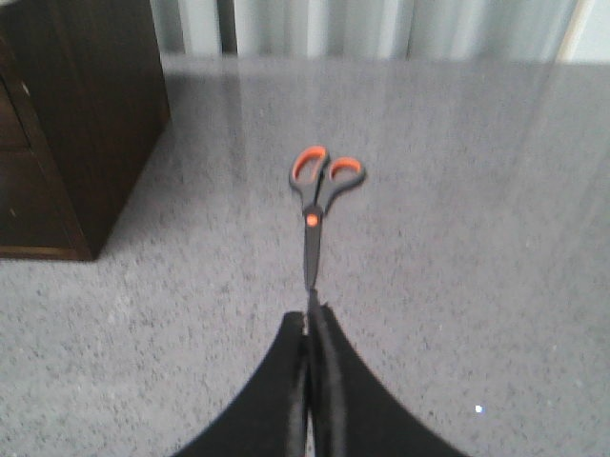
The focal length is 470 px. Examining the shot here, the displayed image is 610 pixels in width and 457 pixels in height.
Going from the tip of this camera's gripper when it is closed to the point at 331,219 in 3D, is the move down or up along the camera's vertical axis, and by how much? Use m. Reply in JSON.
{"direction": "up", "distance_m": 0.030}

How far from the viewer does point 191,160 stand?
511 mm

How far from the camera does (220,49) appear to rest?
0.73m

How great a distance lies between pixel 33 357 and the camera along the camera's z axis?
32.9 centimetres

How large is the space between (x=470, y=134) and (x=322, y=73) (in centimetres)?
23.7

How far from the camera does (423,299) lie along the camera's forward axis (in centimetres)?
37.5

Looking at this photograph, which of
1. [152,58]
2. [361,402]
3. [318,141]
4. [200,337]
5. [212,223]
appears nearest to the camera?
[361,402]

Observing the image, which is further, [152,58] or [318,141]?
[318,141]

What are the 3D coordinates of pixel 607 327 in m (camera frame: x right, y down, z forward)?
(0.232, 0.083, 0.359)

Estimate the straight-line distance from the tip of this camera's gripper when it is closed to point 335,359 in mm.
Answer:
30

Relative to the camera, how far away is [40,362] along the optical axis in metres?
0.33

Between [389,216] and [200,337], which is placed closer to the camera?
[200,337]

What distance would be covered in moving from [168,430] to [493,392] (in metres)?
0.21

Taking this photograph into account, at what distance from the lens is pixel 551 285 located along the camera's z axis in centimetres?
38.9

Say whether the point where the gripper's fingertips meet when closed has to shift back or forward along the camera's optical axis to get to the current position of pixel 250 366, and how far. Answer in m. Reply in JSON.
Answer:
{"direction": "forward", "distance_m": 0.211}

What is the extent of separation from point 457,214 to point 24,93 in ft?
1.20

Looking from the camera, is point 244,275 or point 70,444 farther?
point 244,275

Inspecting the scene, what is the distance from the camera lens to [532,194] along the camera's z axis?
47.9cm

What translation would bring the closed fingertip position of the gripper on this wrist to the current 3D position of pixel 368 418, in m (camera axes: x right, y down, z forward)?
(0.007, -0.002, -0.047)

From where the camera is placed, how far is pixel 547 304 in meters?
0.37

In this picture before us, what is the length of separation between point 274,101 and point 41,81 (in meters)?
0.35

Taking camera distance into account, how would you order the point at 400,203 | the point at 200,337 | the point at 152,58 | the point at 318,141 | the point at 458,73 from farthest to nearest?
1. the point at 458,73
2. the point at 318,141
3. the point at 152,58
4. the point at 400,203
5. the point at 200,337

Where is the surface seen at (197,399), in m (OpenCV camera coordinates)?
(-0.068, 0.119, 0.309)

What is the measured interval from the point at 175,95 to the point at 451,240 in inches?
15.84

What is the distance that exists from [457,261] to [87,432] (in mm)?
305

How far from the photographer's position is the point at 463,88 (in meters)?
0.66

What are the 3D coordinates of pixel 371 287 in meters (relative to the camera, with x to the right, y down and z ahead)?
(0.057, 0.057, 0.384)
